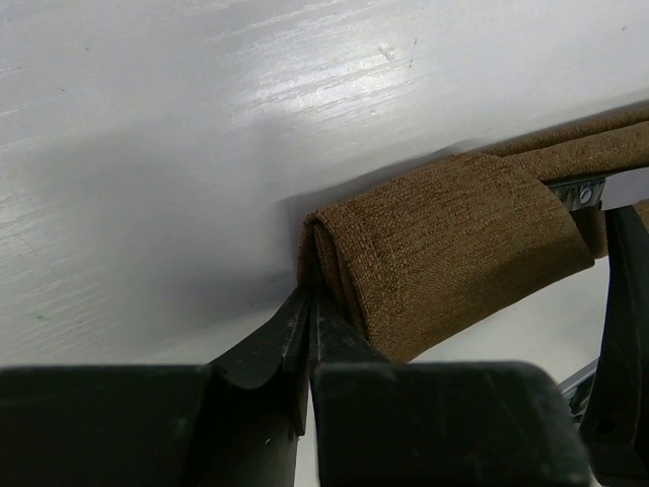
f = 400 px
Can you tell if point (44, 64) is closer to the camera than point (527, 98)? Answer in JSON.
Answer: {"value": true}
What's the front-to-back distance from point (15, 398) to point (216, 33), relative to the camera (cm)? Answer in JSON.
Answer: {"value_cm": 5.7}
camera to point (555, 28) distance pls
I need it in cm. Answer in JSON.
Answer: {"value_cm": 13.5}
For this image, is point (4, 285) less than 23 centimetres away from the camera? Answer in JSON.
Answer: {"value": true}
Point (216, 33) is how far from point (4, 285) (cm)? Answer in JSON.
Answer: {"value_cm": 8.1}
